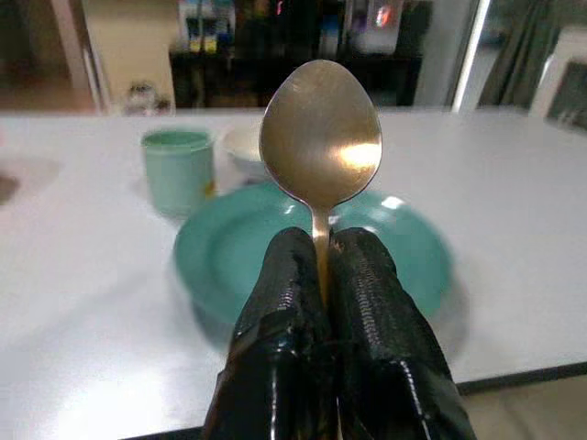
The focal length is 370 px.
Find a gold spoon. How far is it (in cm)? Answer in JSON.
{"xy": [321, 142], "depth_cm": 12.2}
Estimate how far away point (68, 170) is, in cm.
50.3
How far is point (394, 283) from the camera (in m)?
0.07
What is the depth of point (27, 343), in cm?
25.4
